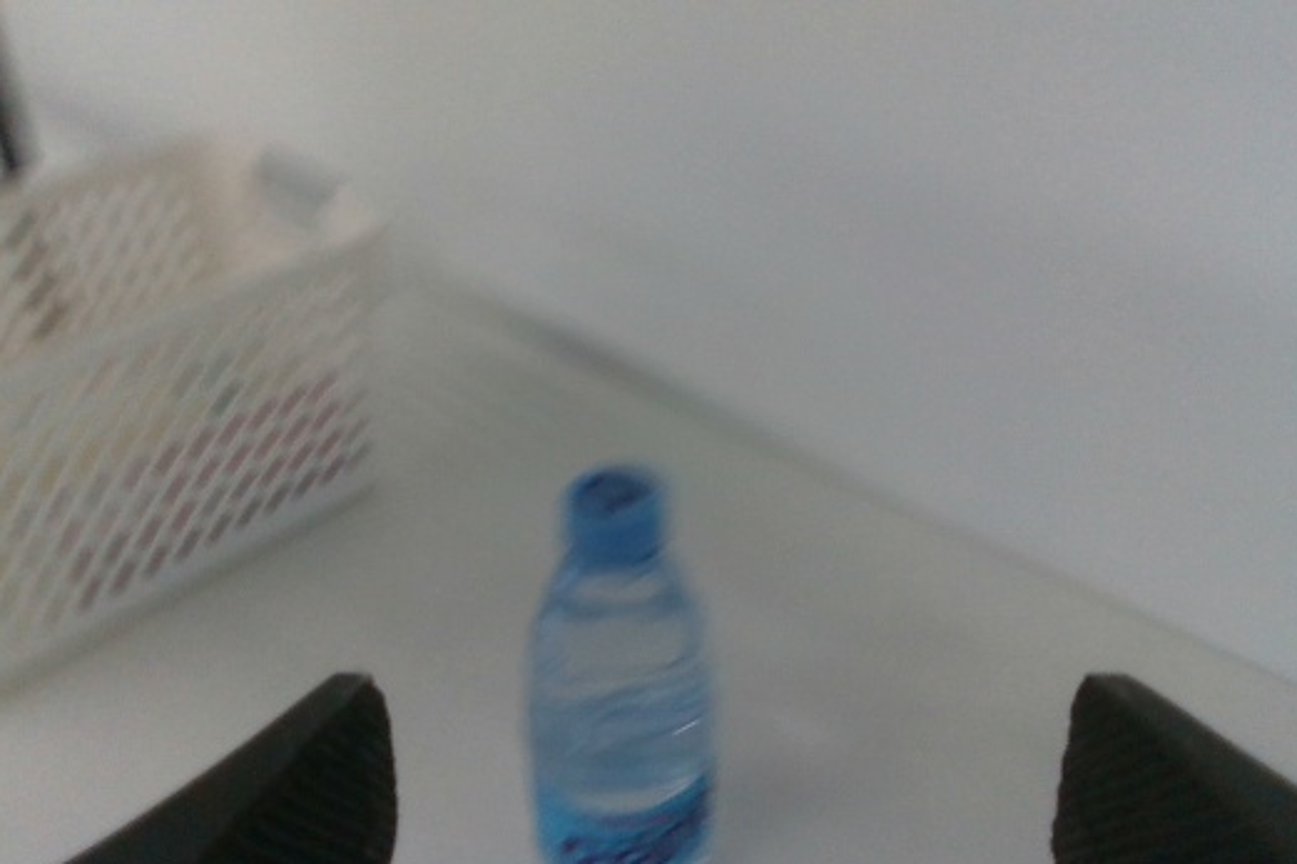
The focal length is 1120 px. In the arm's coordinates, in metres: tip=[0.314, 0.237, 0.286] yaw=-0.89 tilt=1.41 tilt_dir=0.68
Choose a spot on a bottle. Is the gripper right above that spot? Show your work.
Bottle: pixel (621, 680)
Where the gripper would land: below the picture
Gap right in the picture ≈ -0.026 m
Gap up in the picture ≈ 0.177 m
Picture right, in the arm's axes = (cos(yaw), sin(yaw)) = (cos(-0.89), sin(-0.89)) = (0.629, -0.777)
Picture up, in the arm's axes = (-sin(yaw), cos(yaw)) = (0.777, 0.629)
Move = gap right × picture right + gap up × picture up = -0.026 × (0.629, -0.777) + 0.177 × (0.777, 0.629) = (0.121, 0.132) m
New position = tip + move = (0.314, 0.237) + (0.121, 0.132) = (0.435, 0.369) m
Distance to move = √(0.121² + 0.132²) = 0.179 m
Lined up (within 0.02 m)? 0.179 ≥ 0.02, so no
